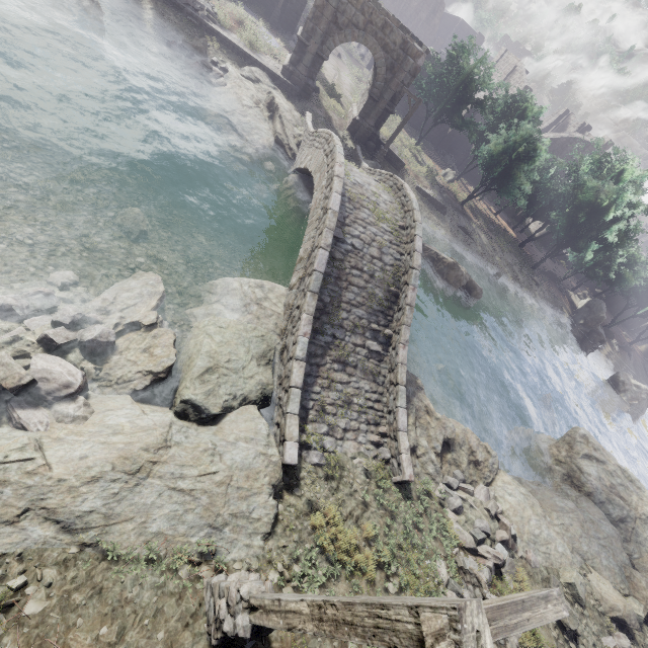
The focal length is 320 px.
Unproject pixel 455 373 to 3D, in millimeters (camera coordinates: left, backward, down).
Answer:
(-7367, -18203, 2759)

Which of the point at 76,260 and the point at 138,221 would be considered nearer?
the point at 76,260

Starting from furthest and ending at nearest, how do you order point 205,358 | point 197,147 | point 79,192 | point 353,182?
point 197,147 > point 353,182 > point 79,192 > point 205,358

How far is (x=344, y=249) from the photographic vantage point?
11.2m

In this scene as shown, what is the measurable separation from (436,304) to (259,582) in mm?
19726

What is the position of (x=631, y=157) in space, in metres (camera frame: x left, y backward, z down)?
(-30.50, -32.16, -16.53)

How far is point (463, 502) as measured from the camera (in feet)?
34.8

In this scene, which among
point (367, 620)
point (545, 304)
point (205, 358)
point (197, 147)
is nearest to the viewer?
point (367, 620)

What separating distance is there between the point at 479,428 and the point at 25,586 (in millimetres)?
18814

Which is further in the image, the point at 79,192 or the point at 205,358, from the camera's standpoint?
the point at 79,192

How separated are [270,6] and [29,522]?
36715mm

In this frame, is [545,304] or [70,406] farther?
[545,304]

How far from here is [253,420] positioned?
7.89 m

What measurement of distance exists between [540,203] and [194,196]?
138 ft

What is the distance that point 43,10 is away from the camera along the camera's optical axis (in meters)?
14.0

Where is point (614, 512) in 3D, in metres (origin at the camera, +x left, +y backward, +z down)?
(-13.58, -15.17, 8.84)

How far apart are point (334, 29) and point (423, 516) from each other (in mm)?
25929

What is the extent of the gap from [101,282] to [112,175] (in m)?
5.71

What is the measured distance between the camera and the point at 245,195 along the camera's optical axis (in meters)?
16.0

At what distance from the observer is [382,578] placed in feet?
23.4

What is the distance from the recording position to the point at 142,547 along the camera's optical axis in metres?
5.42

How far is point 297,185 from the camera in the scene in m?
17.2

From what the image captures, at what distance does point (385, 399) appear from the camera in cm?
1085
